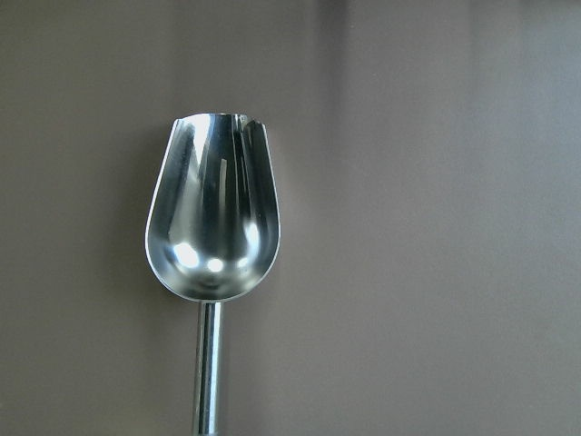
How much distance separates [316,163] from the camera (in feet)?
1.118

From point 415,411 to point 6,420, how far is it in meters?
0.342

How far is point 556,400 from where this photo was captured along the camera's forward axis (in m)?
0.344

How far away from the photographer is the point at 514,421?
345 mm

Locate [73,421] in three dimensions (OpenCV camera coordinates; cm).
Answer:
(-18.2, 17.2, 35.0)

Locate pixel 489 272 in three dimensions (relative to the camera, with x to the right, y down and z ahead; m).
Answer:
(0.161, 0.046, 0.341)

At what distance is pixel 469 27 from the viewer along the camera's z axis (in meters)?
0.335

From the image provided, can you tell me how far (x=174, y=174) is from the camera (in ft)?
1.060

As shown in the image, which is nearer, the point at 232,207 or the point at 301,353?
the point at 232,207

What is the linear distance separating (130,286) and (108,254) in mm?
32

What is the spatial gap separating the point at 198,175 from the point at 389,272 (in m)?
0.172

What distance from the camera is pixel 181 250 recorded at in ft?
1.045

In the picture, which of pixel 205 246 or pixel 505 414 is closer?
pixel 205 246

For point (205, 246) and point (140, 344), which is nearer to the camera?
point (205, 246)

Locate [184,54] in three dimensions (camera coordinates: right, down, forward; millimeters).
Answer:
(-86, -131, 339)

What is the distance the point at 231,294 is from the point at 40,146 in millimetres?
203

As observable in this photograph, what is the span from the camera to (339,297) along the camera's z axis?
34.4 cm

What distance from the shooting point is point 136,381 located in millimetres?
349

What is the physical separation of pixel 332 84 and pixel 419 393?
0.862ft

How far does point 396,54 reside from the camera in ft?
1.105

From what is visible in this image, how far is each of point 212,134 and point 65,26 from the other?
6.00 inches
